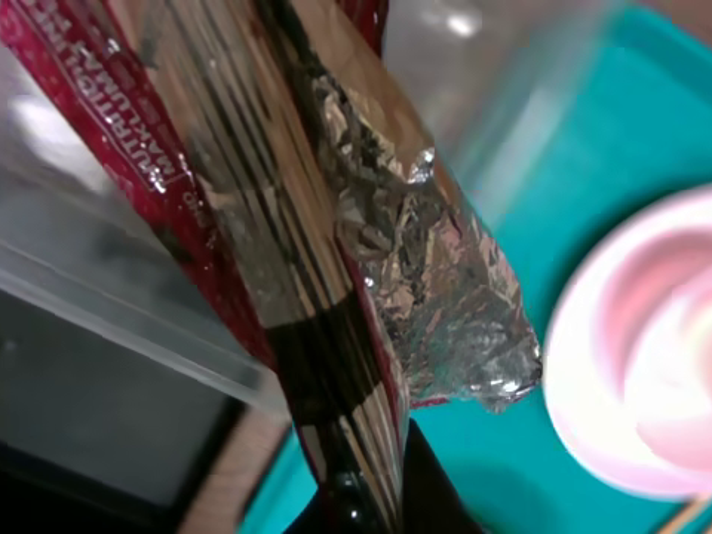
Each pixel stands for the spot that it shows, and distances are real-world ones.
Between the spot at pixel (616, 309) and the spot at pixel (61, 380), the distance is 315mm.
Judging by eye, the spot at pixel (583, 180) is 242mm from the camera.
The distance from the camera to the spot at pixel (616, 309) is 251mm.
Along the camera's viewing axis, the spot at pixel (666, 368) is 255mm out.
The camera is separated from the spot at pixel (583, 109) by 232mm.
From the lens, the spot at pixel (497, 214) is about 249mm away.
